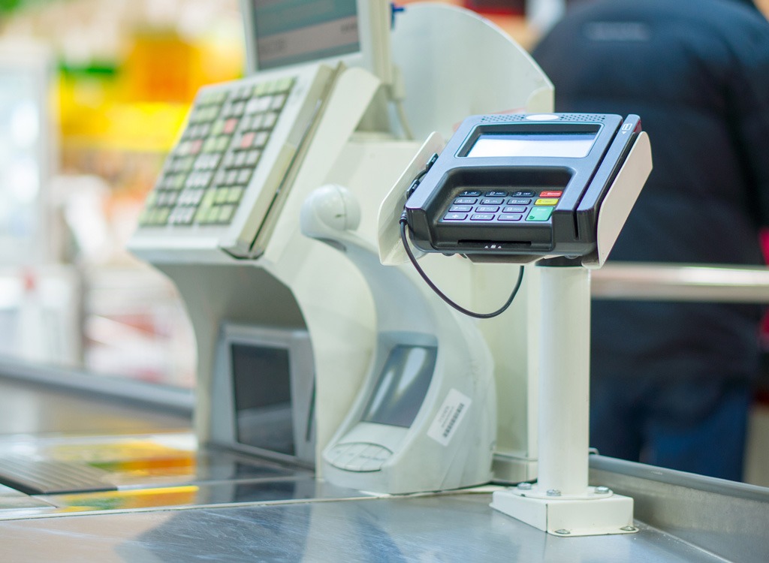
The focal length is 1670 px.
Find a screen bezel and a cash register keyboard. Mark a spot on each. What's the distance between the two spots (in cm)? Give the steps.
Screen bezel: pixel (529, 130), depth: about 144.4 cm
Cash register keyboard: pixel (216, 154), depth: about 174.4 cm
Difference in the image plane: about 30.0 cm
Depth difference = 174.4 - 144.4 = 30.0 cm
Total distance = sqrt(difference in the image plane^2 + depth difference^2) = sqrt(30.0^2 + 30.0^2) = 42.4 cm
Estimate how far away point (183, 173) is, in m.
1.789
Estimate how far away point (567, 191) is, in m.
1.333
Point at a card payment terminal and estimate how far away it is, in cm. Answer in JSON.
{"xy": [520, 185], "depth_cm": 138.4}
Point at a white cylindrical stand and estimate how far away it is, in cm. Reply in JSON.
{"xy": [565, 421], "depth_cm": 142.8}
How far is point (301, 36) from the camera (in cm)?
180.4
